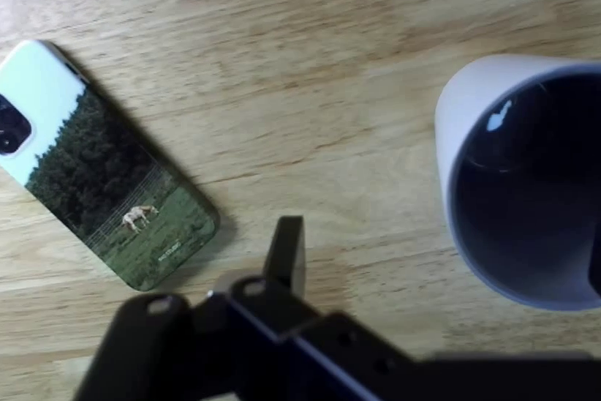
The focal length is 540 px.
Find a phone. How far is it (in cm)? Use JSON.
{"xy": [93, 171], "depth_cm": 30.8}
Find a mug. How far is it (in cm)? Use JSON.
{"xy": [553, 164], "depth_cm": 28.0}
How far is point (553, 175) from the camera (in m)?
0.27
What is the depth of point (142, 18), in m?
0.29
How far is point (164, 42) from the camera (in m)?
0.29
